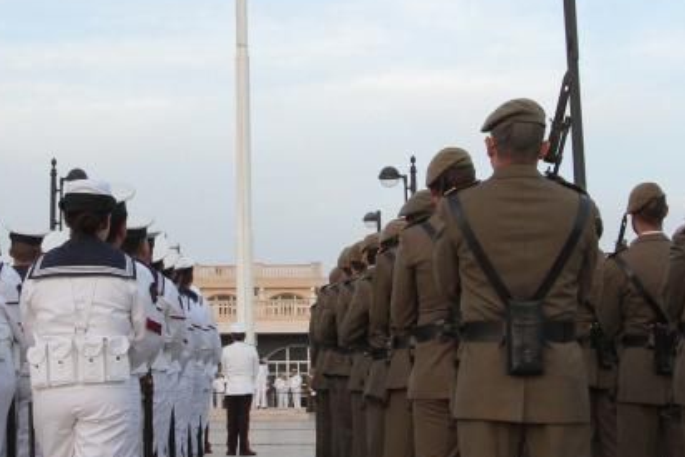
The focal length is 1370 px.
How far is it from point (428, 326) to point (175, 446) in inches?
184

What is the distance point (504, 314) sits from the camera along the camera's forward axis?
5783 mm

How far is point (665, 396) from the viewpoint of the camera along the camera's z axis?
867cm

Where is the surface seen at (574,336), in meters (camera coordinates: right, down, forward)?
(0.97, 0.45, 5.84)

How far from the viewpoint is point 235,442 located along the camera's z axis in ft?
62.2

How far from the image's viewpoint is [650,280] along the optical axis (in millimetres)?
8788

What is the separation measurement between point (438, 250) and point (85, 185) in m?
2.01

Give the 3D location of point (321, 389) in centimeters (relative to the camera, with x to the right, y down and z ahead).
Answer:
(-21, 161, 1379)

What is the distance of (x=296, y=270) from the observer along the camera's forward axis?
77299 mm

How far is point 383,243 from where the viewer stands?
9.20 metres

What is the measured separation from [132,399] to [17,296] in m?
2.60

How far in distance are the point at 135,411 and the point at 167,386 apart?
118 inches

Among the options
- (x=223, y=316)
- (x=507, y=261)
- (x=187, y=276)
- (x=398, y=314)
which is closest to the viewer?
(x=507, y=261)

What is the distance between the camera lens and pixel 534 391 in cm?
567

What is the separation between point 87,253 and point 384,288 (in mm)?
2283

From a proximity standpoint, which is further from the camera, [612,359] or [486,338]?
[612,359]

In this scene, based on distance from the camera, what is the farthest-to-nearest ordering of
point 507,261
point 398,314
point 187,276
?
point 187,276 > point 398,314 > point 507,261

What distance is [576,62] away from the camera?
12092 millimetres

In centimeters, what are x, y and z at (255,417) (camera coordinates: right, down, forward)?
(-189, 407, 2958)

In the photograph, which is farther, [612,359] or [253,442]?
[253,442]

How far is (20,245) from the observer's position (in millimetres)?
10036

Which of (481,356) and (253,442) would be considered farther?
(253,442)

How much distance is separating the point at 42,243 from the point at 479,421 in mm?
4823
